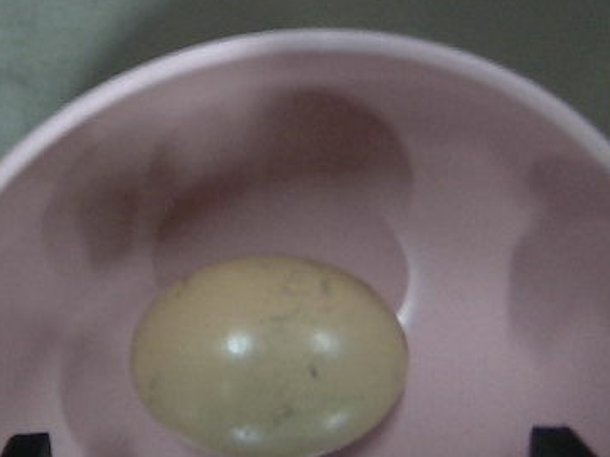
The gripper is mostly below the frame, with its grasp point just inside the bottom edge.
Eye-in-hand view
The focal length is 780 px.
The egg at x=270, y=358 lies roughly 1.3 inches from the fingertips.
